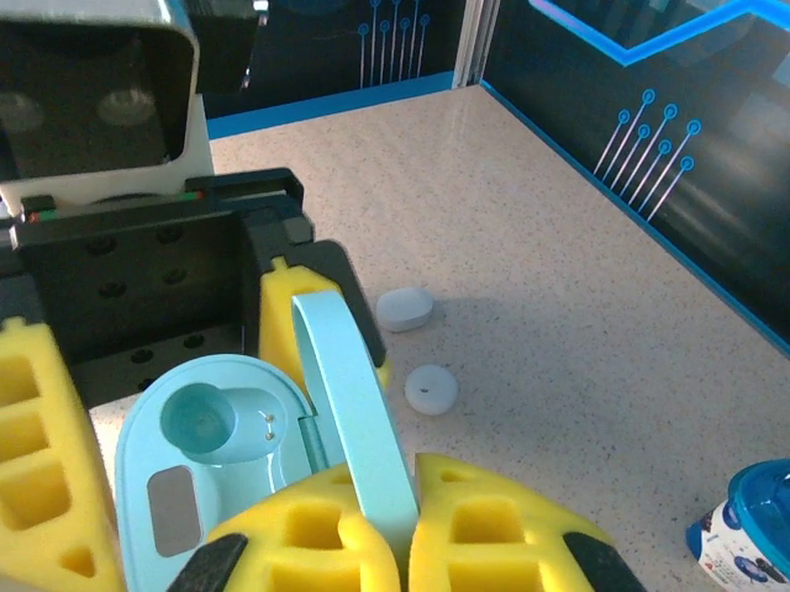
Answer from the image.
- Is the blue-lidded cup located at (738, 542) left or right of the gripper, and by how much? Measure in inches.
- That's 9.5 in right.
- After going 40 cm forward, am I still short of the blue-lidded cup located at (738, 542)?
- No.
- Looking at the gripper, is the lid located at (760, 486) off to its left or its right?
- From what I can see, right.
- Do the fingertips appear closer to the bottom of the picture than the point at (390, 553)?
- No.
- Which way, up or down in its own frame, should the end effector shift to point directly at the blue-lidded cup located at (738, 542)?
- Shift down.
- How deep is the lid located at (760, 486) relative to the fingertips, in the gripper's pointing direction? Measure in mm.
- About 171 mm along the axis.
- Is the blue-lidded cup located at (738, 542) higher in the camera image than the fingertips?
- No.
